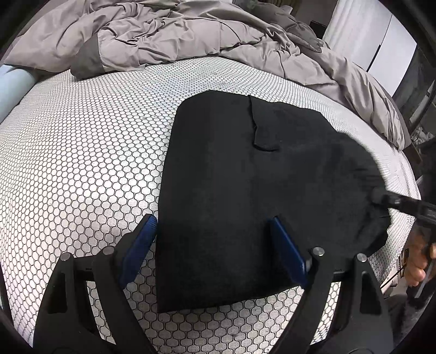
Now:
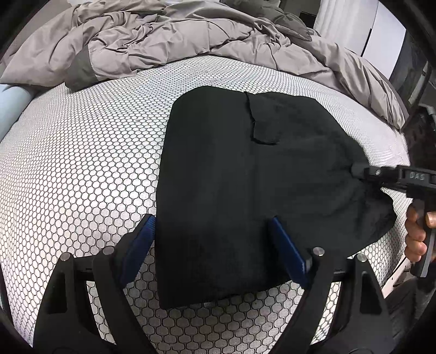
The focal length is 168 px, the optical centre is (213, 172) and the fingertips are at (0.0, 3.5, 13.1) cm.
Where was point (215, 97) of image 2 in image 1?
[223, 101]
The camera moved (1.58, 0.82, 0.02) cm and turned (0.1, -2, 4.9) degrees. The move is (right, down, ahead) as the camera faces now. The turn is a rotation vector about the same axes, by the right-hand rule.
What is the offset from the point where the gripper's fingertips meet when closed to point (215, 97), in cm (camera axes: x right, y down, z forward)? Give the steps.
Same point in image 1: (223, 101)
Lens distortion: small
Corrected for the turn = (223, 101) rotated by (-0.1, 2, -4.9) degrees = (223, 100)
Parallax in x = 223 − 215 = 8 px, too small to triangulate
Estimated depth ≈ 21.4 cm
Right of the camera ≈ 0.2 cm
Down from the camera ≈ -10.2 cm
From the fingertips = (right, down, depth) − fingertips = (0.2, -10.2, 21.4) − (0.0, 3.5, 13.1) = (0.2, -13.7, 8.3) cm
Is that point where the fingertips would close? no
